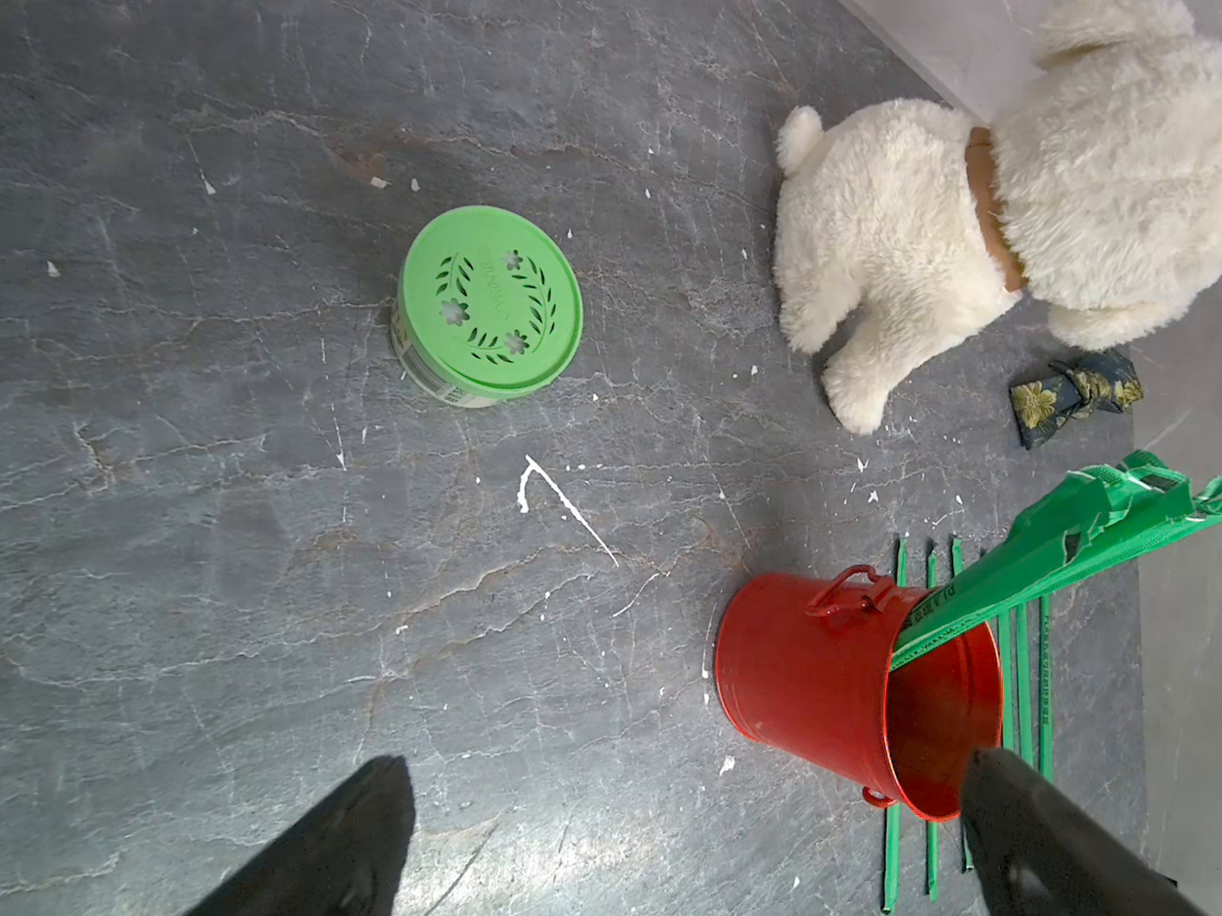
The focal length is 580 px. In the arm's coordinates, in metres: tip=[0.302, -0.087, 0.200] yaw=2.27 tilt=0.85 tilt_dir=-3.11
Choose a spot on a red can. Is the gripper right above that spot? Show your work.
Red can: pixel (830, 677)
Spot straight below the gripper: (438, 656)
Offset right in the image: about 0.145 m
Offset up in the image: about -0.011 m
Image right, in the arm's axes = (cos(yaw), sin(yaw)) = (cos(2.27), sin(2.27)) = (-0.644, 0.765)
Image up, in the arm's axes = (-sin(yaw), cos(yaw)) = (-0.765, -0.644)
Move = offset right * image right + offset up * image up = 0.145 * (-0.644, 0.765) + (-0.011) * (-0.765, -0.644) = (-0.085, 0.118) m
Target = tip + move = (0.302, -0.087) + (-0.085, 0.118) = (0.217, 0.031) m
Length of the move = sqrt((-0.085)^2 + 0.118^2) = 0.145 m
Lined up (within 0.02 m)? 0.145 >= 0.02, so no
